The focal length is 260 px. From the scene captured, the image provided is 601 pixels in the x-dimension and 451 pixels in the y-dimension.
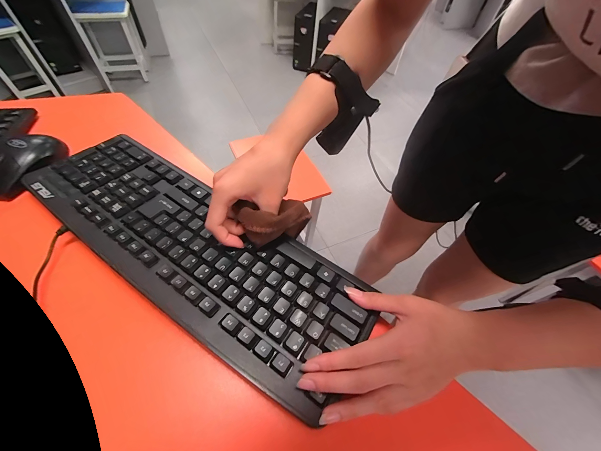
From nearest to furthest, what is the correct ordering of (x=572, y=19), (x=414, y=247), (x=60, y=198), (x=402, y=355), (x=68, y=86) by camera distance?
(x=402, y=355) < (x=572, y=19) < (x=60, y=198) < (x=414, y=247) < (x=68, y=86)

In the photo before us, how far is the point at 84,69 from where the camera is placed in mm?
2029

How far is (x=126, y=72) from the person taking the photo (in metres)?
2.207

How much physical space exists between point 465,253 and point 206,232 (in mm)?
514

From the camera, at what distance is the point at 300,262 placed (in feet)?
0.922

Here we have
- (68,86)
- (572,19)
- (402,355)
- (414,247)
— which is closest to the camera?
(402,355)

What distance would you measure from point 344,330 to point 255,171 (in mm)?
174

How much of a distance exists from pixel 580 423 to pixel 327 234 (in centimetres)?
137.1

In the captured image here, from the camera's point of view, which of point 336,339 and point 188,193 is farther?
point 188,193

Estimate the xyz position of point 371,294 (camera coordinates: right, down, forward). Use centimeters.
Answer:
(7.0, 6.8, 25.4)

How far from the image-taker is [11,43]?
165.7cm

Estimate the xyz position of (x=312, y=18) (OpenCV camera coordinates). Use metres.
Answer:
(0.098, -1.719, 2.130)

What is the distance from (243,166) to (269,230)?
0.225 ft

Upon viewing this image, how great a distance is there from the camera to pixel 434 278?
57.3 cm

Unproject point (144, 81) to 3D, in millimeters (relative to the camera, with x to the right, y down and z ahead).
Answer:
(-1362, -1254, 2244)

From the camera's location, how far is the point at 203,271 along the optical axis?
25.8 centimetres

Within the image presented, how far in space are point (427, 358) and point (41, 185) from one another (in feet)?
1.515

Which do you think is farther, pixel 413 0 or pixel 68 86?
pixel 68 86

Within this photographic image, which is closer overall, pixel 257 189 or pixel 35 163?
pixel 257 189

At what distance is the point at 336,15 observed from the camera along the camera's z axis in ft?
6.957

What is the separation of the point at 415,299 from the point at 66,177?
0.432 m

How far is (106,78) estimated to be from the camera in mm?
2151

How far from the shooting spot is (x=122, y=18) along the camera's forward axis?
6.033 ft
